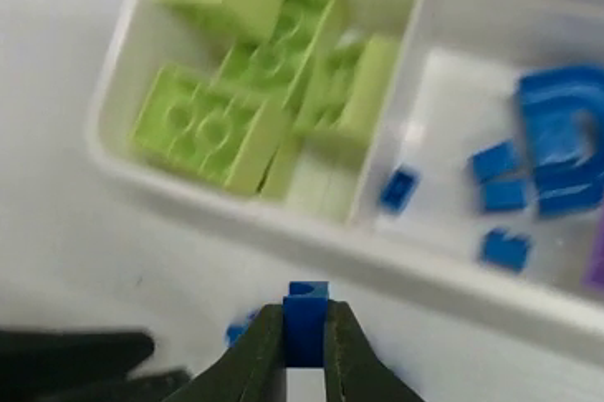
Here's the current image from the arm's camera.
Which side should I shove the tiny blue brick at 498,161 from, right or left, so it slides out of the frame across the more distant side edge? right
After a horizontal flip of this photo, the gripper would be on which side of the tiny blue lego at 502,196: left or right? right
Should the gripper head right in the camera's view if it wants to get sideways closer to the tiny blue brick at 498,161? yes
